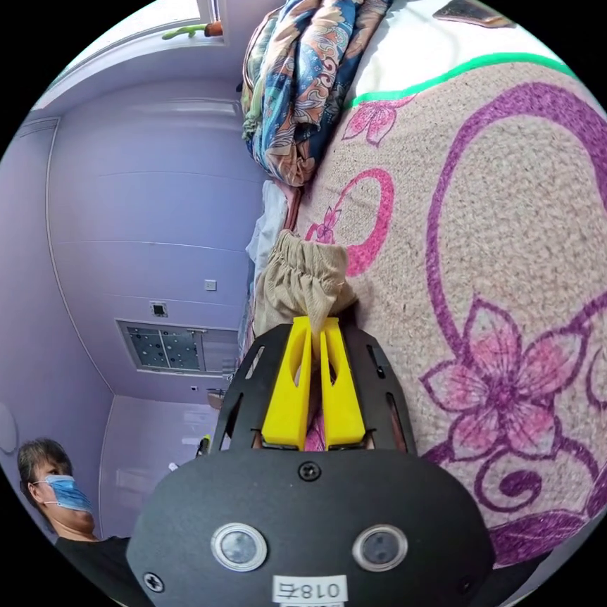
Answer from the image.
nearest pick (the surface at (293, 417), the surface at (166, 448)) = surface at (293, 417)
nearest pick (the surface at (282, 371), the surface at (155, 404)) = surface at (282, 371)
nearest pick (the surface at (170, 435), the surface at (177, 315)) = surface at (177, 315)
dist the surface at (188, 360) to the surface at (293, 417) (meters) = 2.60
